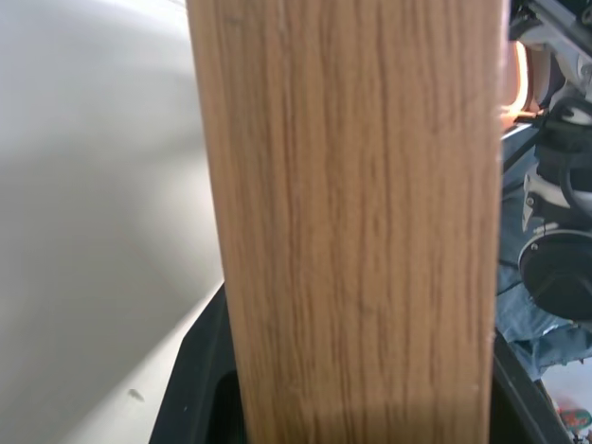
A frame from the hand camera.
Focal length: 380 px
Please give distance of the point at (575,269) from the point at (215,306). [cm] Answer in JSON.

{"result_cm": 27.3}

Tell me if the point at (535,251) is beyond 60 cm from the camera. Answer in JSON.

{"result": false}

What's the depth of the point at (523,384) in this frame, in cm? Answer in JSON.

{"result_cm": 6.5}

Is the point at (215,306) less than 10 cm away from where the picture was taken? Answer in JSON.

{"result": true}

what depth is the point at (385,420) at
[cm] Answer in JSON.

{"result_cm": 5.7}

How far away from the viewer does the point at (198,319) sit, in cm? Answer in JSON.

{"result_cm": 7.5}

